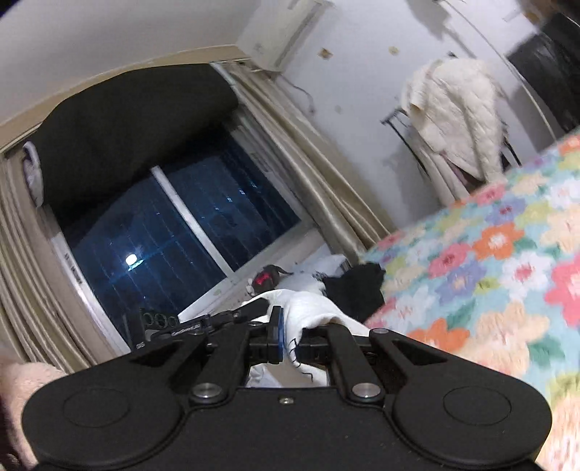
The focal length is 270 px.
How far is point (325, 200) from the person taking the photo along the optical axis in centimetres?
156.1

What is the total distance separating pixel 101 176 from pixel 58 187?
0.831ft

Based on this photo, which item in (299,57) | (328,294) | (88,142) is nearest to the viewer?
(328,294)

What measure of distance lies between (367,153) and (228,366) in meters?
1.969

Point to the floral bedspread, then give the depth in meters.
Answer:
[489,272], 0.483 meters

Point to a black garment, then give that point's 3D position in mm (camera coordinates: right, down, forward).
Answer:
(357,290), at (230, 121, 835)

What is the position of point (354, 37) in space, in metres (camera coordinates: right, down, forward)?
(0.453, -1.407, 1.315)

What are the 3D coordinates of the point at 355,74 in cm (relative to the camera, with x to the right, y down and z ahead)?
(47.4, -119.6, 149.1)

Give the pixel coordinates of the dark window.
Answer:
(174, 232)

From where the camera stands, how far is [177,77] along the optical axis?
1328 millimetres

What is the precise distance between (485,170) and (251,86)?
162.7 centimetres

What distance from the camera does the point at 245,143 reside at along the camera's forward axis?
180.2 cm

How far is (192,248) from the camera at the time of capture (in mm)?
1496

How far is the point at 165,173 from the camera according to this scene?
153.9 cm

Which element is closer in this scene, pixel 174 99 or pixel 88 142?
pixel 88 142

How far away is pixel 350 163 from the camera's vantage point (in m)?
1.901

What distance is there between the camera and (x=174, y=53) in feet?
4.915

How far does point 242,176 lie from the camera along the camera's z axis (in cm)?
195.7

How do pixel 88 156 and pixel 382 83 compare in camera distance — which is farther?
pixel 382 83

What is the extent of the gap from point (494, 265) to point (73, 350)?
1597 mm
